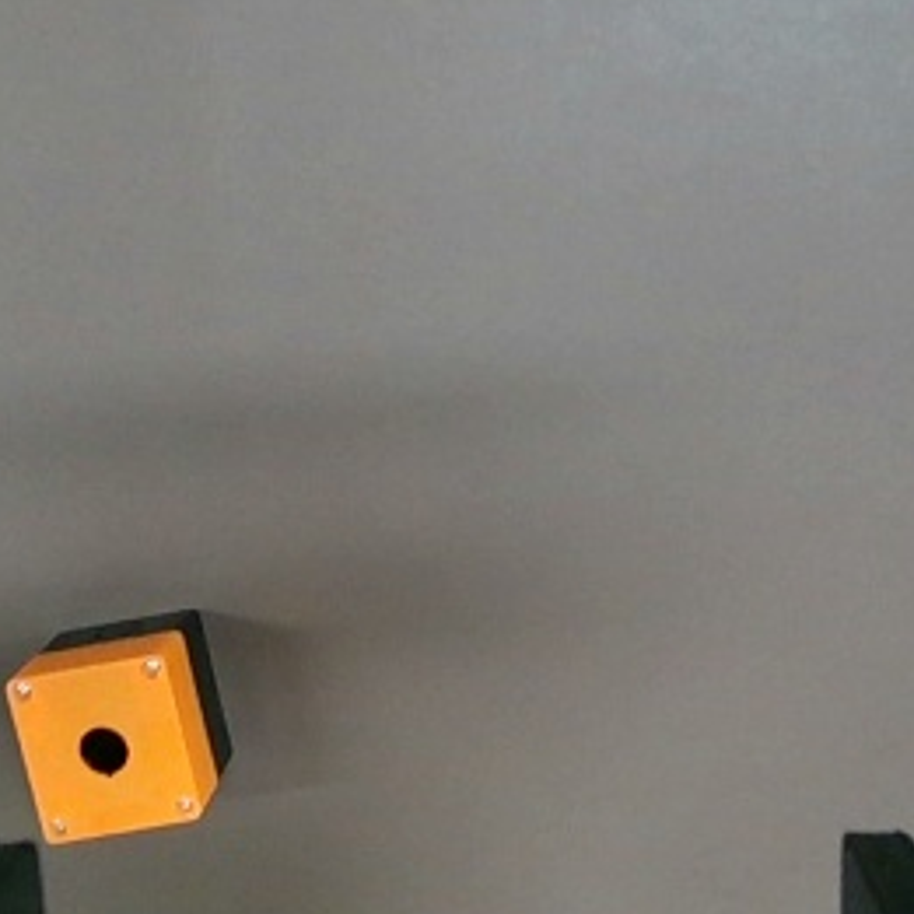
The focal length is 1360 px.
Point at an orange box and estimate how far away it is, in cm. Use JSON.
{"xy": [117, 709], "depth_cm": 58.2}
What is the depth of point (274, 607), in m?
0.639
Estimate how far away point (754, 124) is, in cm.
60.1
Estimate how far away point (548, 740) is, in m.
0.647
